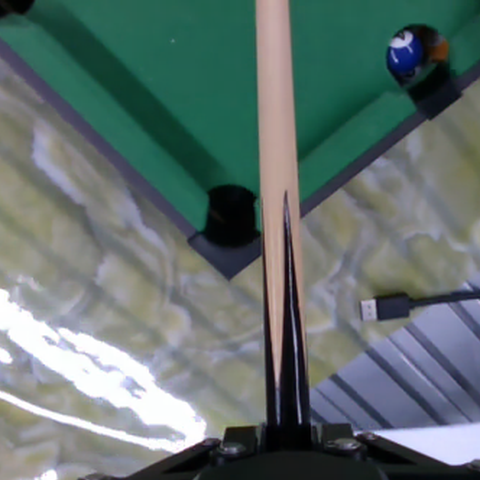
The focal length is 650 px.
Query: How much is the width of the ball at [405, 49]?
Result: Around 0.022 metres.
Query: Would you say the cue at [285, 340] or the ball at [405, 49] is farther from the camera?
Result: The ball.
